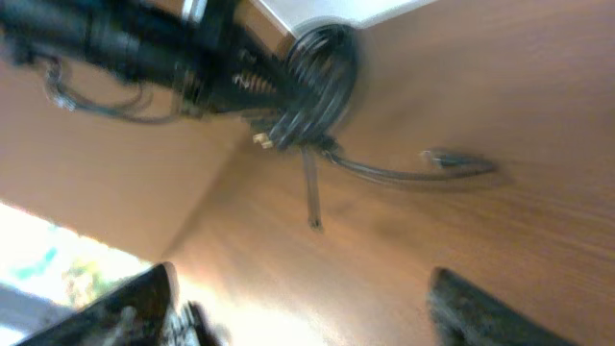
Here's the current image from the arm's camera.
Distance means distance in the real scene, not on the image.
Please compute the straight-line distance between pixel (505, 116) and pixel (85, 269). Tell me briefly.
The 3D distance between pixel (505, 116) and pixel (85, 269) comes to 348.0 cm.

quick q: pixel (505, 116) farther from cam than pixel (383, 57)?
no

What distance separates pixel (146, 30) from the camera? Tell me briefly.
Along the camera's viewing axis, pixel (146, 30) is 20.6 cm out.

